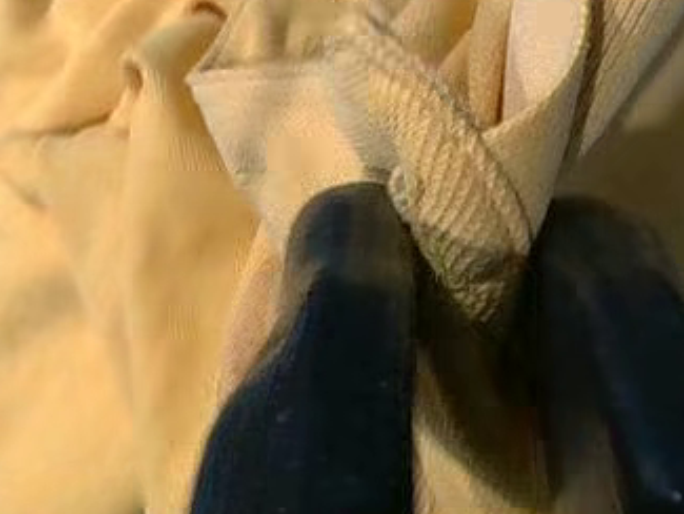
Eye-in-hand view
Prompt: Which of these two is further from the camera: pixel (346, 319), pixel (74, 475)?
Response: pixel (74, 475)

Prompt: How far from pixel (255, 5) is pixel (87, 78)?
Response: 86 mm

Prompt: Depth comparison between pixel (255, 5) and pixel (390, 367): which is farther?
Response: pixel (255, 5)

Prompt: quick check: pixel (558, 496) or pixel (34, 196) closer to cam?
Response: pixel (558, 496)

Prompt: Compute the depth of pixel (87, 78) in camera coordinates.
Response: 244 mm

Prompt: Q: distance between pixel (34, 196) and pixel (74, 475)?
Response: 83 mm

